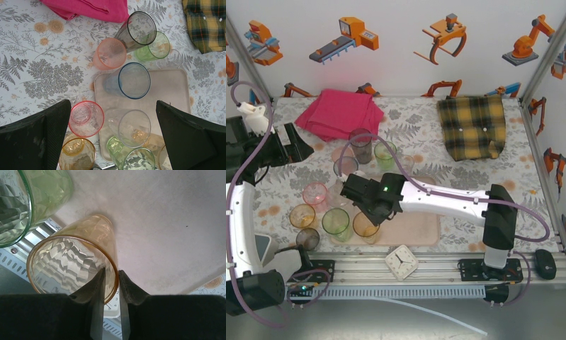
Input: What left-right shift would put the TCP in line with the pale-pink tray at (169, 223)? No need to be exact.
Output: Right 10 cm
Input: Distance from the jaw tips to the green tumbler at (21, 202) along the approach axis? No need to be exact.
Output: 13 cm
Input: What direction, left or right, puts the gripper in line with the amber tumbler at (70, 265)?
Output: Left
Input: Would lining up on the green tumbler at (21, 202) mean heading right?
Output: No
